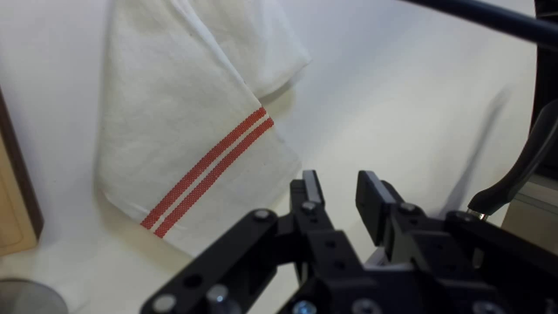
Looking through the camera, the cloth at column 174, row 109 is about 26.2 cm away.
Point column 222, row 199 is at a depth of 30.4 cm.
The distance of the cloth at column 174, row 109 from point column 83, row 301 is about 18.6 cm.
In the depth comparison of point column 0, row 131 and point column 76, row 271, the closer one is point column 0, row 131.
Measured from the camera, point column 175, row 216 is 28.6 cm away.
